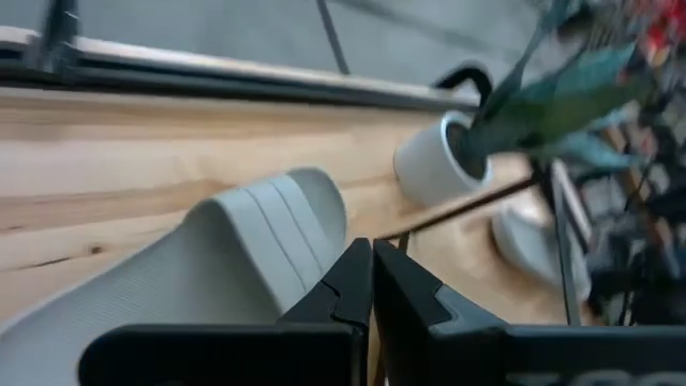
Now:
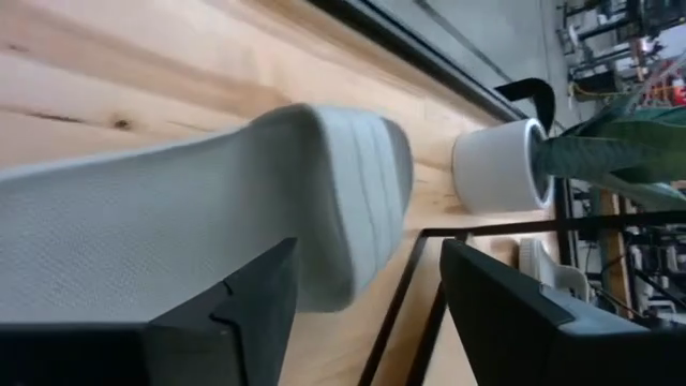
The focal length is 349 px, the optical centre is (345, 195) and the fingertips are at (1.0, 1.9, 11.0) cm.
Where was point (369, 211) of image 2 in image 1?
[287, 255]
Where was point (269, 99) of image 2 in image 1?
[204, 188]
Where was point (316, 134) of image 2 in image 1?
[225, 218]
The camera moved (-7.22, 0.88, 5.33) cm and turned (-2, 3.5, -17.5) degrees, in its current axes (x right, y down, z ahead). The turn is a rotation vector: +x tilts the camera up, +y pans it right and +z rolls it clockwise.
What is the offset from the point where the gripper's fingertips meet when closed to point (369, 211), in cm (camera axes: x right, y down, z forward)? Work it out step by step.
Match in image 1: (287, 255)
Lens distortion: small
Corrected for the turn = (287, 255) rotated by (2, -3.5, 17.5) degrees = (252, 220)
Parallax in x = 252 − 369 = -117 px
Pixels from centre = 252 − 345 = -93 px
Depth = (focal length × move right − pixels from centre × move ahead) ÷ parallax = (349 × (-7.22) − (-93) × 5.33) ÷ (-117) = (-2519.78 − (-495.69)) ÷ (-117) = -2024.09 ÷ (-117) = 17.3 cm
Right of the camera = (x − centre x) × depth ÷ focal length = (369 − 345) × 17.3 ÷ 349 = 1.2 cm
Down from the camera = (y − centre y) × depth ÷ focal length = (211 − 195) × 17.3 ÷ 349 = 0.8 cm
Offset = (right, down, depth) − fingertips = (1.2, 0.8, 17.3) − (1.0, 1.9, 11.0) = (0.2, -1.1, 6.3) cm
If I closed now, would that point be between the fingertips? no
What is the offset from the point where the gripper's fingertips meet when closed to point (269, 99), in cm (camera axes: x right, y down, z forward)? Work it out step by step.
Match in image 1: (204, 188)
Lens distortion: small
Corrected for the turn = (204, 188) rotated by (2, -3.5, 17.5) degrees = (189, 129)
Parallax in x = 189 − 269 = -80 px
Pixels from centre = 189 − 345 = -156 px
Depth = (focal length × move right − pixels from centre × move ahead) ÷ parallax = (349 × (-7.22) − (-156) × 5.33) ÷ (-80) = (-2519.78 − (-831.48)) ÷ (-80) = -1688.3 ÷ (-80) = 21.1 cm
Right of the camera = (x − centre x) × depth ÷ focal length = (269 − 345) × 21.1 ÷ 349 = -4.6 cm
Down from the camera = (y − centre y) × depth ÷ focal length = (99 − 195) × 21.1 ÷ 349 = -5.8 cm
Offset = (right, down, depth) − fingertips = (-4.6, -5.8, 21.1) − (1.0, 1.9, 11.0) = (-5.6, -7.7, 10.1) cm
If I closed now, would that point be between the fingertips? no
